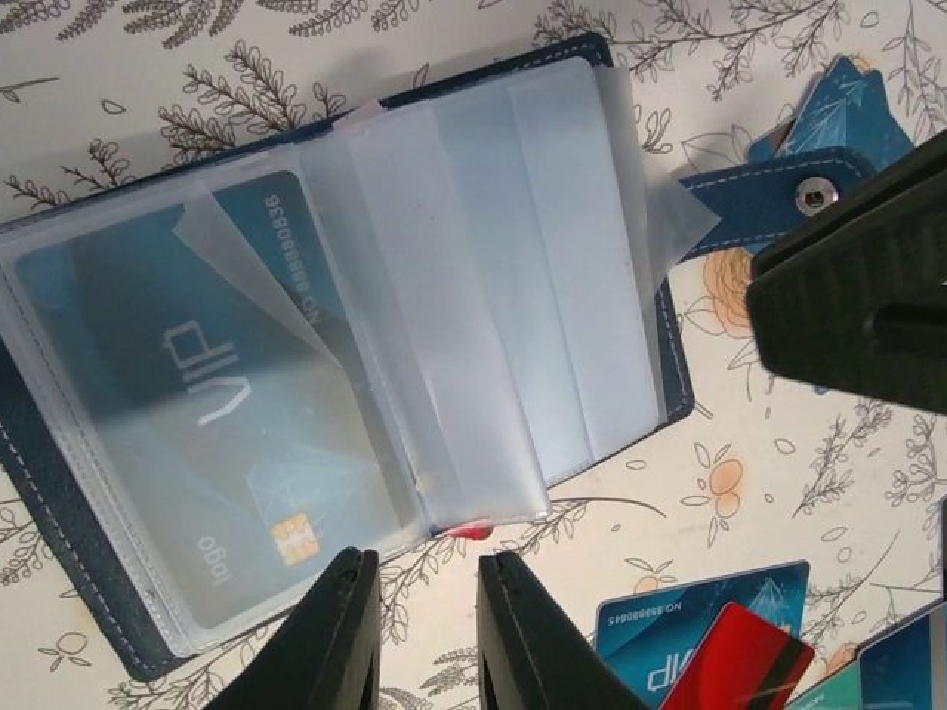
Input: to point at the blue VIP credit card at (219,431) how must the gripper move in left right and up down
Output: Left by 4.3 cm / up by 0.2 cm.
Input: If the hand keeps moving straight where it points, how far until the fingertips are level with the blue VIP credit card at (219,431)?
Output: ~3.9 cm.
